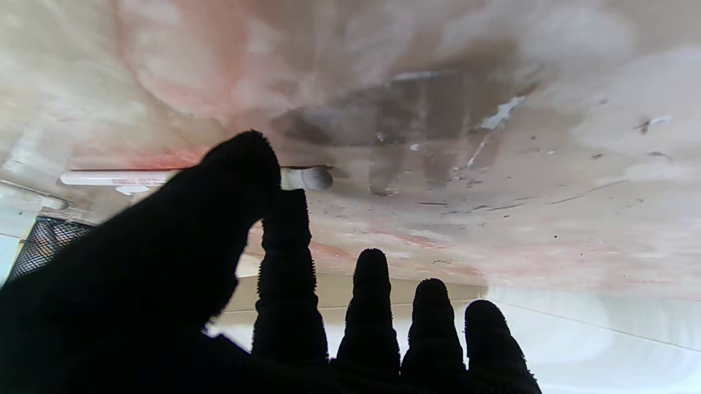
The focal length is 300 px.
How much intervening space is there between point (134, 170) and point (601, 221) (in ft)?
0.83

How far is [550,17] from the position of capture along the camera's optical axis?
5.7 centimetres

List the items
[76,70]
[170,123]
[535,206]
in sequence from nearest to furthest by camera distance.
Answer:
[76,70]
[170,123]
[535,206]

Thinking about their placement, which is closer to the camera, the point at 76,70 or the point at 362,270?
the point at 76,70

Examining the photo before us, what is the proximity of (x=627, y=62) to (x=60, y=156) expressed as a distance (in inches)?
9.62

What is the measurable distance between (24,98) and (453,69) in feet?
0.50

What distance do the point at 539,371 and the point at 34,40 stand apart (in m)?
0.50

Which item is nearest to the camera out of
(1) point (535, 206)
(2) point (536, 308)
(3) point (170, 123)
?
(3) point (170, 123)

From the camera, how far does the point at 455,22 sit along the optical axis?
0.06 metres

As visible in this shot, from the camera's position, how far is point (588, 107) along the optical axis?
7.8 centimetres

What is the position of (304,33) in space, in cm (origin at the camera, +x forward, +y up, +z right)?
(6.8, 3.8, -1.1)

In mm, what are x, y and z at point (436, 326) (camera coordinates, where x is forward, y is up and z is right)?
(129, -54, 35)

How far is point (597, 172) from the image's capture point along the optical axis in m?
0.11

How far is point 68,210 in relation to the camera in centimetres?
29.4

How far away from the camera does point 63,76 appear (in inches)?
3.69

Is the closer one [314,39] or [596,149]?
[314,39]

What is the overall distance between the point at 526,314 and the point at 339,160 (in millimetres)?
409

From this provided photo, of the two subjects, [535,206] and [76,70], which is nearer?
[76,70]

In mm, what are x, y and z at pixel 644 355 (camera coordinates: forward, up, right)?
(350, -184, 346)

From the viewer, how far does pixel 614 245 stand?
19.2 centimetres

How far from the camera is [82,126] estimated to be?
125 mm

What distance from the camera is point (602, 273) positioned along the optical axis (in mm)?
269

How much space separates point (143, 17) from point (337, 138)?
0.204ft
